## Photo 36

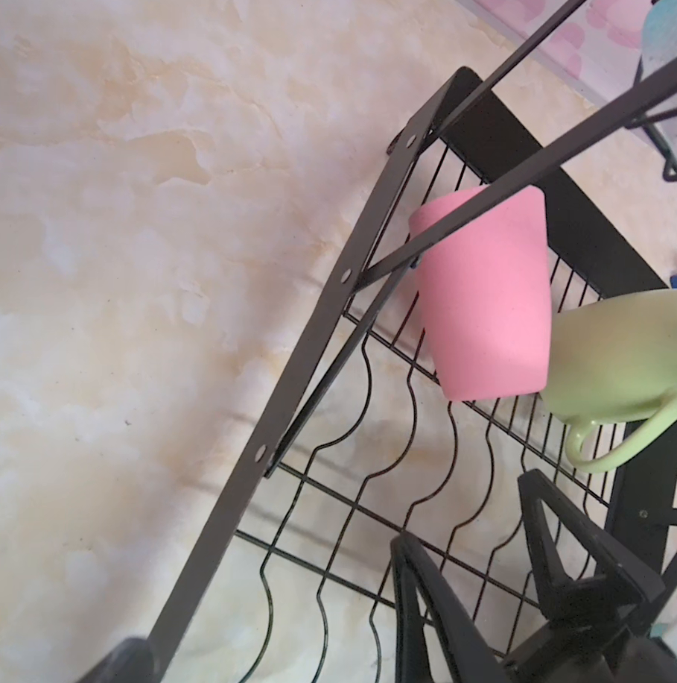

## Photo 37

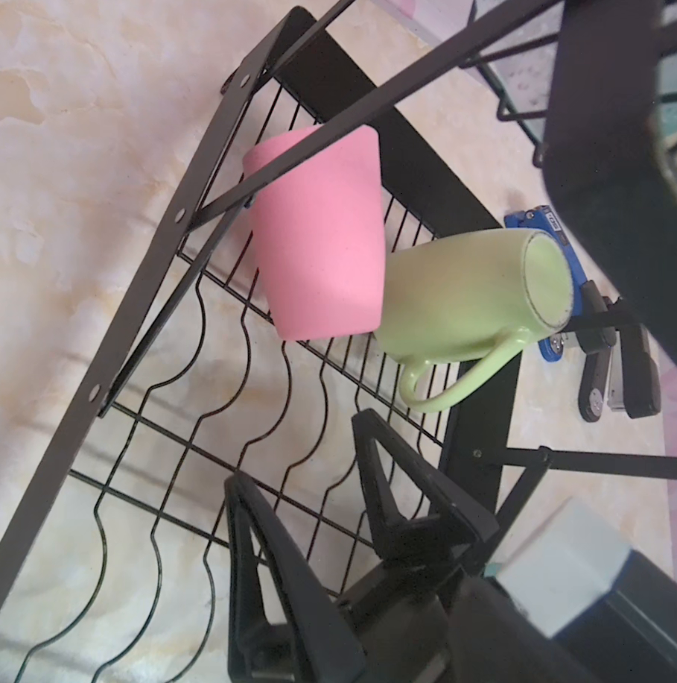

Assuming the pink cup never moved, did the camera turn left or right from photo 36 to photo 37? Right
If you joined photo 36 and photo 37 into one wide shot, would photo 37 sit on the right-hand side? Yes
